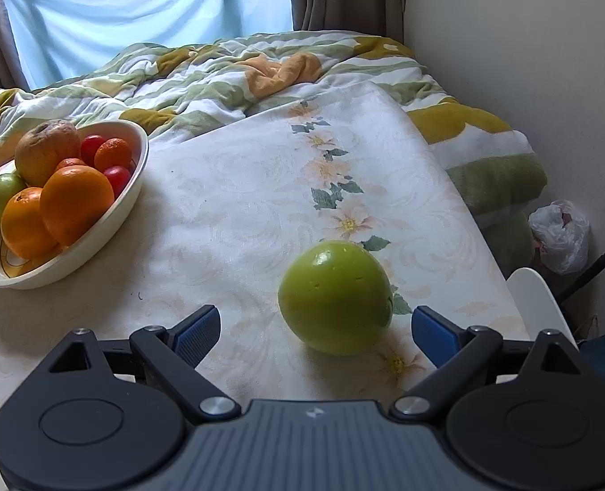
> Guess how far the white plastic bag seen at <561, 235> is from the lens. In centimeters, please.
50.7 cm.
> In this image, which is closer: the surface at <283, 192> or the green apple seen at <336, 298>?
The green apple seen at <336, 298>.
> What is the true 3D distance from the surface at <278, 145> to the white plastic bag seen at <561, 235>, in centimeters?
58.1 cm.
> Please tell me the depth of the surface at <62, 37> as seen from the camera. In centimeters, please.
97.6 cm.
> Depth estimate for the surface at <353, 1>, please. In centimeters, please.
103.2 cm.
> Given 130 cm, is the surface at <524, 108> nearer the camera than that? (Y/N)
Y.
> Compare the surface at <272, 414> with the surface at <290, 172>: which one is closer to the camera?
The surface at <272, 414>.
